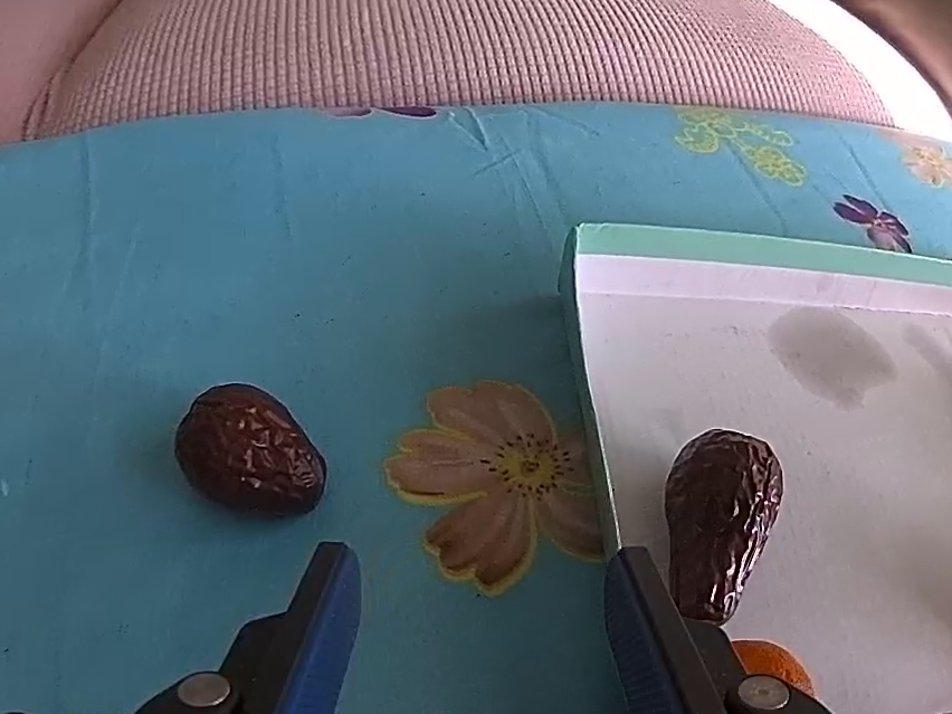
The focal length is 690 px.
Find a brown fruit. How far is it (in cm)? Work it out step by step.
Position in the image: (249, 450)
Edges: (226, 508), (280, 401)
Size in the image = √((280 − 226)² + (508 − 401)²) = 120 px
Actual size ≈ 3.3 cm
Distance from the camera = focal length × actual size / size in the image = 690 × 3.3 / 120 = 19.0 cm
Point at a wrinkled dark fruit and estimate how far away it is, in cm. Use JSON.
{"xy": [722, 521], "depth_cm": 17.0}
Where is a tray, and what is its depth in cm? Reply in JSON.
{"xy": [822, 250], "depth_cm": 24.9}
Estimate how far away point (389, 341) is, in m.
0.234
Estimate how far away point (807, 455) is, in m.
0.216
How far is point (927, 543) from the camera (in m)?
0.198
